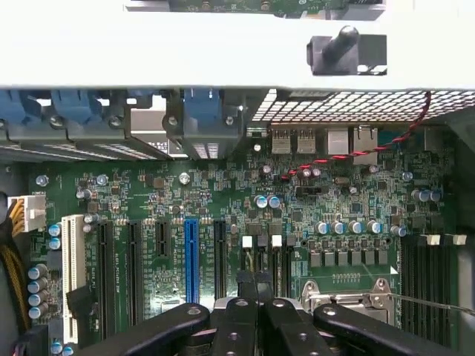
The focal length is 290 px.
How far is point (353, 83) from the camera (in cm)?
6.9
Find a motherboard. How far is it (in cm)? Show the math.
Location: (159, 235)
Opposite edges: (31, 257), (453, 208)
Size in pixels = sqrt((453 - 31)**2 + (257 - 208)**2) = 425 px
True size ~ 31.9 cm
Depth = focal length * true size / size in pixels = 290 * 31.9 / 425 = 21.8 cm
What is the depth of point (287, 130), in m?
0.20
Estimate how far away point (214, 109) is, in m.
0.10
